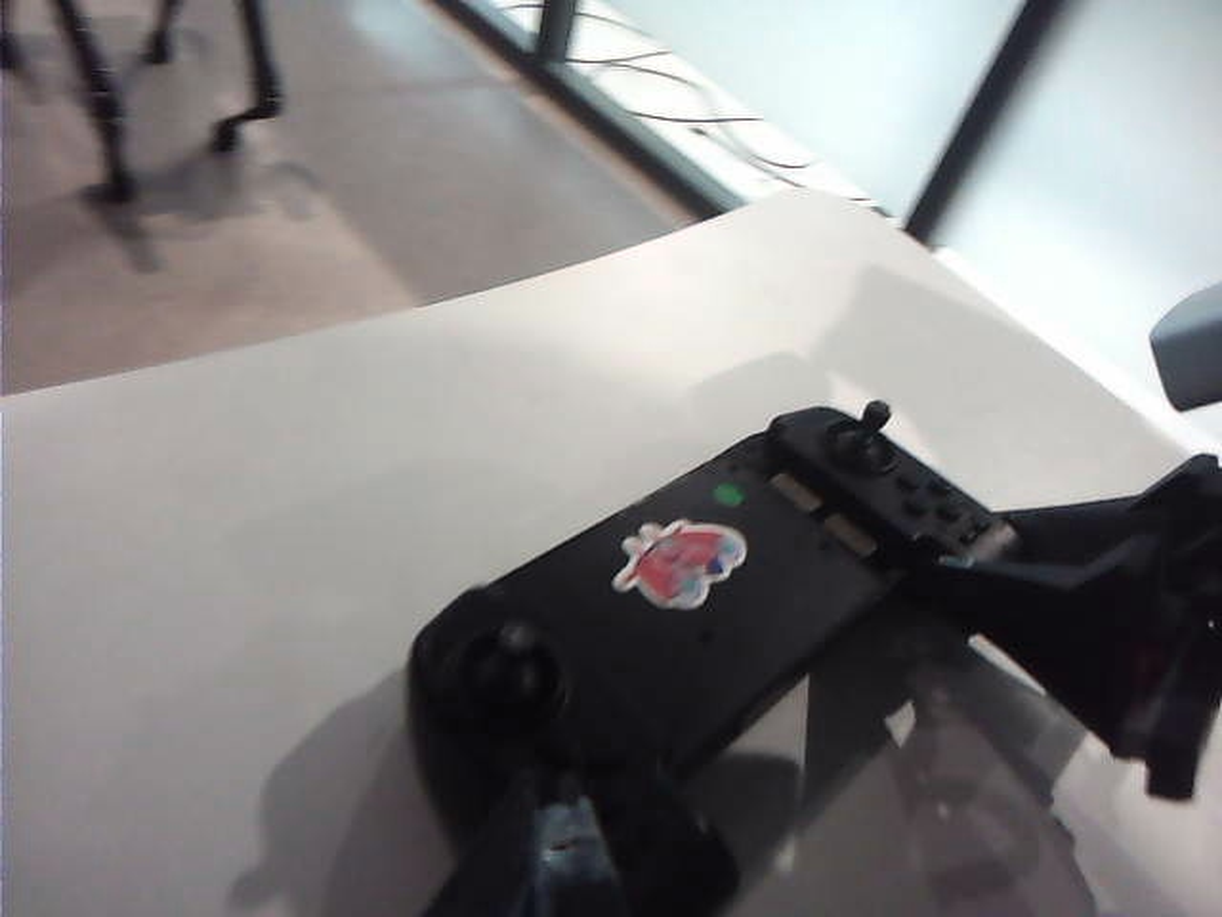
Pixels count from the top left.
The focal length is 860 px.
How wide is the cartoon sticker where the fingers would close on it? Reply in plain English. It measures about 35 mm.
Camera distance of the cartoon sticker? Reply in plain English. Maybe 294 mm.
